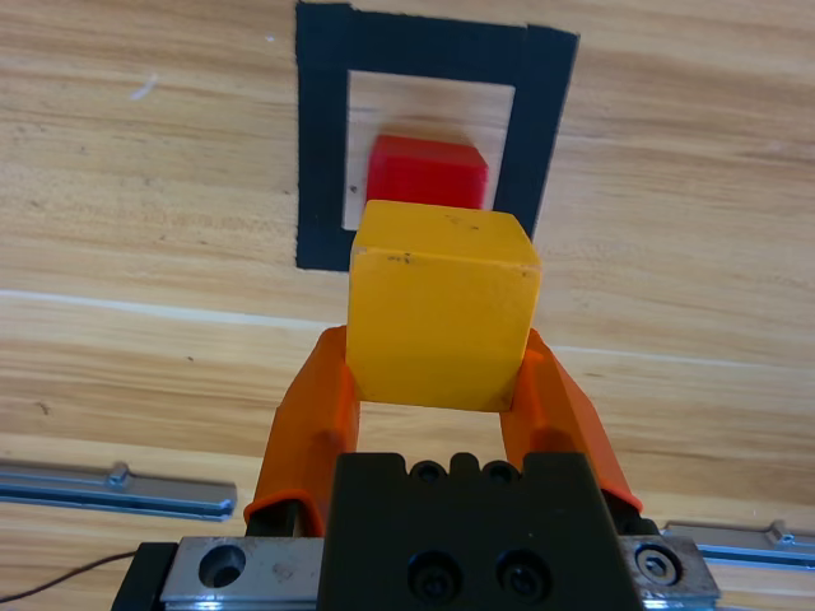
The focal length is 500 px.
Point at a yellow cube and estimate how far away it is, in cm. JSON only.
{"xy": [446, 279], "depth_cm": 11.3}
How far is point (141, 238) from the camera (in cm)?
22.0
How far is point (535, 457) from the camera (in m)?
0.082
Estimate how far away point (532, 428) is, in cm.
10.5
